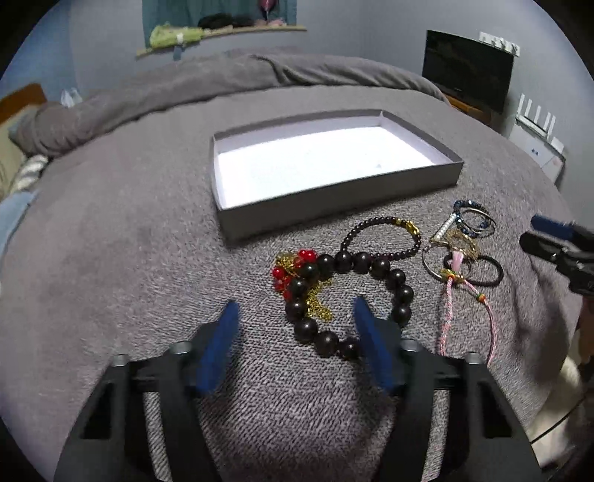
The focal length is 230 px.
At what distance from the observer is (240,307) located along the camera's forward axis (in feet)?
0.494

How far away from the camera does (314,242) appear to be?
19.0 cm

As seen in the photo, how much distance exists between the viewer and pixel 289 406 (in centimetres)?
10.2

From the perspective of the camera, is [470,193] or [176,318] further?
[470,193]

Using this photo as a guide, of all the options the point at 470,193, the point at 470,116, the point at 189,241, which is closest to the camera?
the point at 189,241

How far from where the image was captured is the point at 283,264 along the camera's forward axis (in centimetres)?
16.3

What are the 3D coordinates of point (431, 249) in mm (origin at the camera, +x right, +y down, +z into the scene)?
(120, 4, 180)

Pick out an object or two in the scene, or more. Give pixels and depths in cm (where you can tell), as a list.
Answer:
- small purple bead bracelet (375, 226)
- black ring (490, 273)
- pink cord (447, 312)
- large dark wooden bead bracelet (386, 274)
- empty grey box (334, 202): 19.8 cm

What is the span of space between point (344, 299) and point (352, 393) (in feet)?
0.214

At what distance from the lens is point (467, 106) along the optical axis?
900 millimetres

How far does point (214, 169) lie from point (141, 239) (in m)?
0.107

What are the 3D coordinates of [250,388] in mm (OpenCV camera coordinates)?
(-26, 81, 110)

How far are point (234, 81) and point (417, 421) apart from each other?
78.8cm

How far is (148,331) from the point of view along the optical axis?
0.133 m

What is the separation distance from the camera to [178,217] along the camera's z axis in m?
0.218

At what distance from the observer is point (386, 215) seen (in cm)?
20.7

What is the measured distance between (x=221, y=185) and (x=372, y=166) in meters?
0.186

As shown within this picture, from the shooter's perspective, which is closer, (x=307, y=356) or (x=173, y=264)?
(x=307, y=356)
